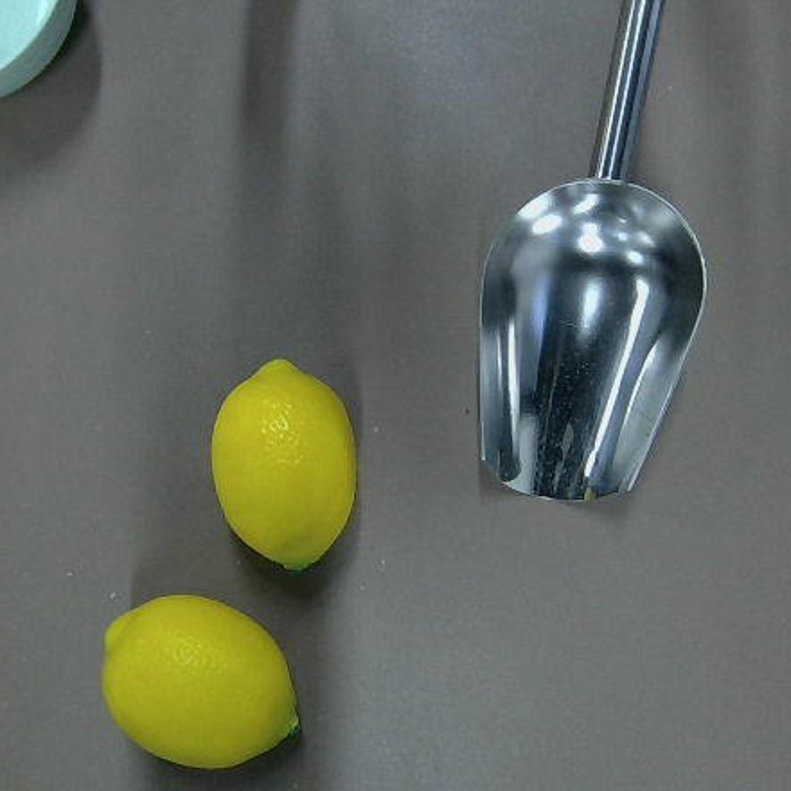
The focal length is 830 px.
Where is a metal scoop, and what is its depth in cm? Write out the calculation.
Pixel: (595, 270)
Edges: (500, 235), (693, 235)
Size in the image = 693 − 500 = 193 px
Real size ≈ 8.2 cm
Depth = focal length × real size / size in the image = 830 × 8.2 / 193 = 35.3 cm
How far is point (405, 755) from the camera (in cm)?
39.1
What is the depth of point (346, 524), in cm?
40.5
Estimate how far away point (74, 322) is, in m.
0.427
